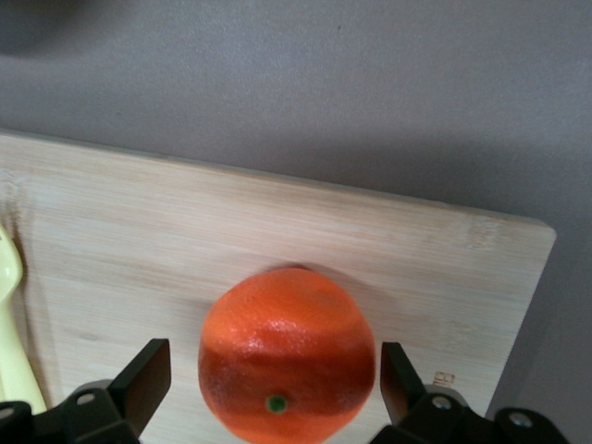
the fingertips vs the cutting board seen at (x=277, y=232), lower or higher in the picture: lower
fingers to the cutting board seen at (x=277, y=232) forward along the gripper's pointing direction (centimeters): 1.3
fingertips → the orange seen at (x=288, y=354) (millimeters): 40
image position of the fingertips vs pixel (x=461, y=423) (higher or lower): higher
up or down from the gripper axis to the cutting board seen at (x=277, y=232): up
